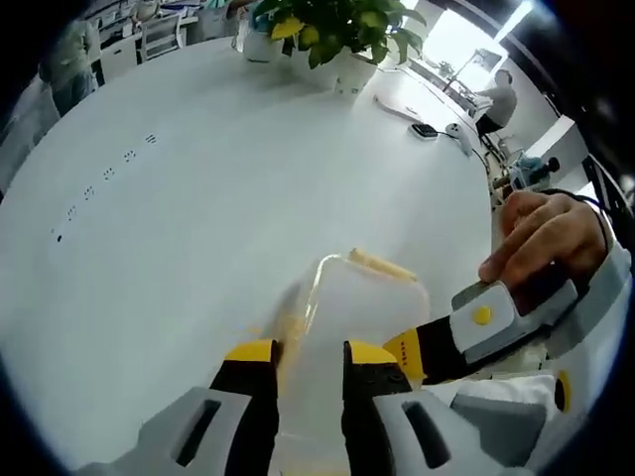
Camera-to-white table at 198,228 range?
Approximately 19.0 cm
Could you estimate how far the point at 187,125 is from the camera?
Approximately 23.5 cm
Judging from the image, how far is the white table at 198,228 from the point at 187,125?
Approximately 18.7 cm
